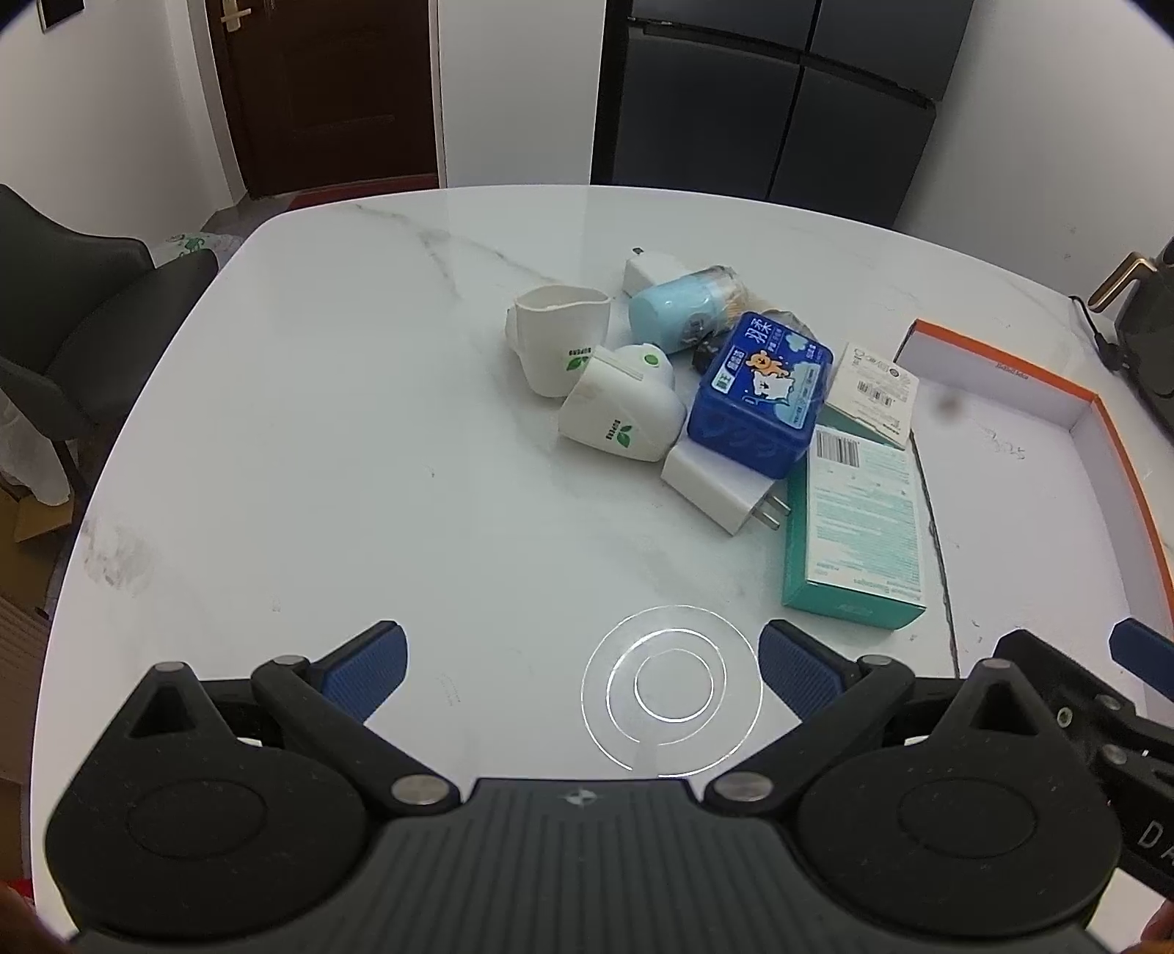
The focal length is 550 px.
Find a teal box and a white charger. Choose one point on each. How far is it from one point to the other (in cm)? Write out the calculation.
Teal box: at (853, 564), depth ≈ 23.5 cm
White charger: at (727, 492), depth ≈ 25.9 cm
Gap across the image ≈ 6.7 cm
Depth gap = 25.9 − 23.5 = 2.4 cm
Total distance = √(gap across the image² + depth gap²) = √(6.7² + 2.4²) = 7.1 cm
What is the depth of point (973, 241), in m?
0.979
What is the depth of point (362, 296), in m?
0.360
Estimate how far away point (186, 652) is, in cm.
21.5
